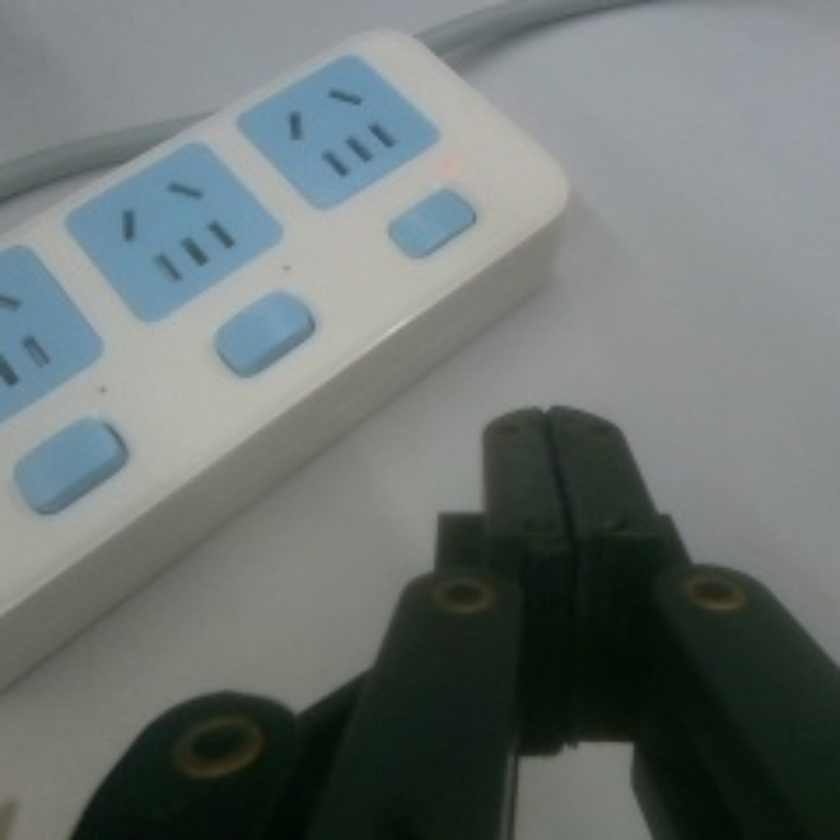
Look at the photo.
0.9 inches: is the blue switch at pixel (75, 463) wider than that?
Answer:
No
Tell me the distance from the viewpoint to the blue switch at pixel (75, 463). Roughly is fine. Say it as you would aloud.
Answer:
Five inches
